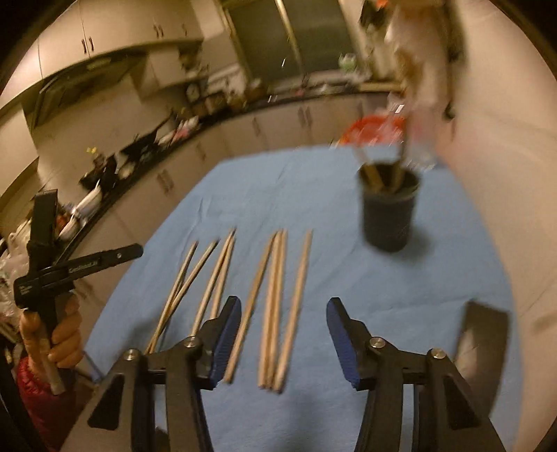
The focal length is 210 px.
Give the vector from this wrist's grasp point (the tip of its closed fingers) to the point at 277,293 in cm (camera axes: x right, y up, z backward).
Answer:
(-0.6, -2.4, -13.6)

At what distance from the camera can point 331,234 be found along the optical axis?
0.319m

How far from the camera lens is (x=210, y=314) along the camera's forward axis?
0.884 feet

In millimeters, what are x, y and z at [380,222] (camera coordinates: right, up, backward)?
(121, 29, -243)

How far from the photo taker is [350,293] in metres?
0.243

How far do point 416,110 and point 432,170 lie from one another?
14.3 centimetres

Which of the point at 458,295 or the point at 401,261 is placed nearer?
the point at 458,295

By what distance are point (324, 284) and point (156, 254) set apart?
13.91 inches

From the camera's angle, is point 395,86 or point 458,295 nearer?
point 458,295

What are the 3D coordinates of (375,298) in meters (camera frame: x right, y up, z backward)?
(0.110, -0.062, -0.228)

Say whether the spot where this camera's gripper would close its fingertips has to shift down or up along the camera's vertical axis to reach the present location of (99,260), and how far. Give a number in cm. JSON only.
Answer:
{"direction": "up", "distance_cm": 2.1}

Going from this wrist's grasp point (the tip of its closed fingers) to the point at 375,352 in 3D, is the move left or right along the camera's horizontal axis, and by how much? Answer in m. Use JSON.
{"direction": "right", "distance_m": 0.035}

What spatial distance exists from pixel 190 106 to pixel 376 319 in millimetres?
1957

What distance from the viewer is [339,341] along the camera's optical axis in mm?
91

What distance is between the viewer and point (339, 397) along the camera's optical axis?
16.3 cm

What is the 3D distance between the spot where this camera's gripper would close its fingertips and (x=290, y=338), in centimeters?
10.9

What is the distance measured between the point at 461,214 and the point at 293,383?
36.9cm

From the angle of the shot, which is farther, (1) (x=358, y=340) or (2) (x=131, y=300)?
(2) (x=131, y=300)

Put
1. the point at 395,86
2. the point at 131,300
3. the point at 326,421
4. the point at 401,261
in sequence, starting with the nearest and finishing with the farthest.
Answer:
1. the point at 326,421
2. the point at 401,261
3. the point at 131,300
4. the point at 395,86

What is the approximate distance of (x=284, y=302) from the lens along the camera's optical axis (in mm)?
258

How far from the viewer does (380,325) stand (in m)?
0.203

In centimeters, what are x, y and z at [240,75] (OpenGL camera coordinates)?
(-40.3, 166.5, -157.7)

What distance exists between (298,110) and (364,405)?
159.1 cm

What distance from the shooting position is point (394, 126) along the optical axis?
0.695 metres

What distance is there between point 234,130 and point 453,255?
1733 millimetres

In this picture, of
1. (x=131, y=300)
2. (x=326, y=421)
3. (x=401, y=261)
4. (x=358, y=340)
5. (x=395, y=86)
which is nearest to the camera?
(x=358, y=340)

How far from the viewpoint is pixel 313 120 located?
4.338ft
